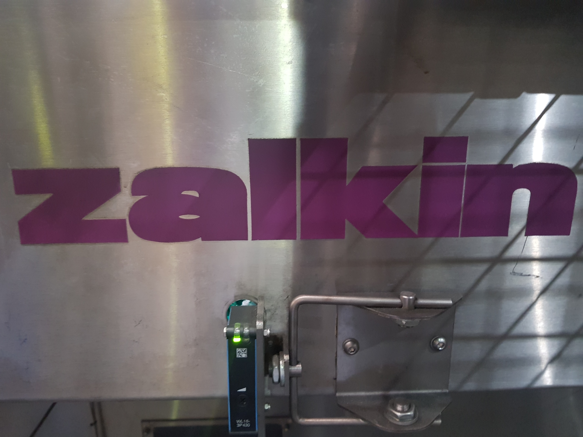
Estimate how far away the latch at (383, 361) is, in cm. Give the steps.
Edges: (290, 360), (451, 360)
Real size: about 9.8 cm
Apparent size = 451 - 290 = 161 px
Focal length: about 440 px
Distance from the camera = focal length * real size / apparent size = 440 * 9.8 / 161 = 26.8 cm
